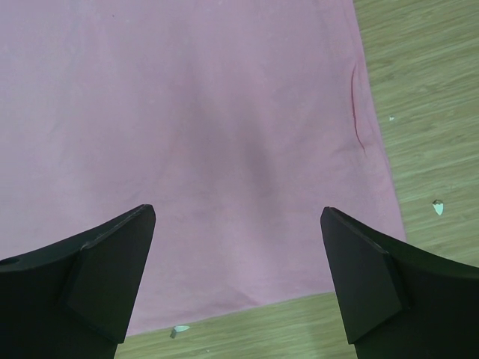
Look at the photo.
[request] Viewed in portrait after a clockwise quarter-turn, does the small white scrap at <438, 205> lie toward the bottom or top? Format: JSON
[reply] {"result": "bottom"}
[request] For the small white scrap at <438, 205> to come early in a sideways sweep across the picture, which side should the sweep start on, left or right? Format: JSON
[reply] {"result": "right"}
